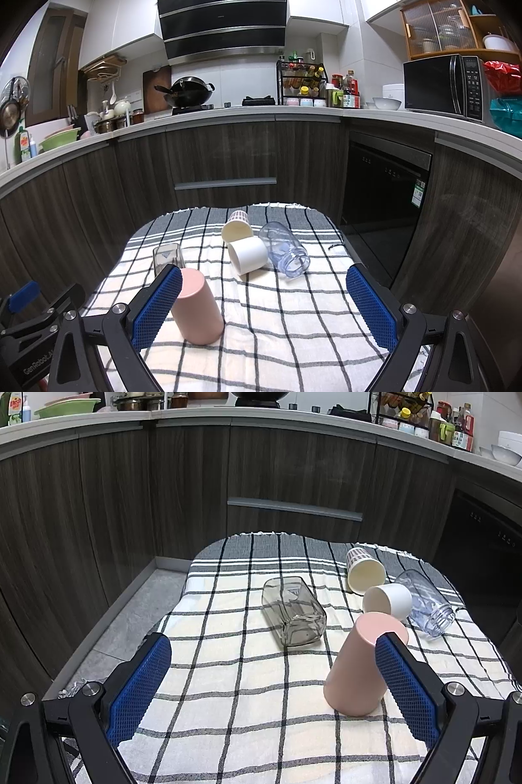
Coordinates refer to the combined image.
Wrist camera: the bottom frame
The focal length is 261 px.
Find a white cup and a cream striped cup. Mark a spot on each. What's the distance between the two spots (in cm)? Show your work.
White cup: at (388, 599), depth: about 35.9 cm
Cream striped cup: at (365, 567), depth: about 45.1 cm
Gap in the image plane: about 4.6 cm
Depth gap = 45.1 - 35.9 = 9.2 cm
Straight-line distance = sqrt(gap in the image plane^2 + depth gap^2) = sqrt(4.6^2 + 9.2^2) = 10.3 cm
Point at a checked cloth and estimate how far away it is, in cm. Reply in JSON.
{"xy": [234, 698], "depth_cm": 26.4}
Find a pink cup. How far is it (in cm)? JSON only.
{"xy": [354, 669], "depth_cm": 23.2}
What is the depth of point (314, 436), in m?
0.937
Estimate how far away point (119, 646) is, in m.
0.852
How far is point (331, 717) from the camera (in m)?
0.250
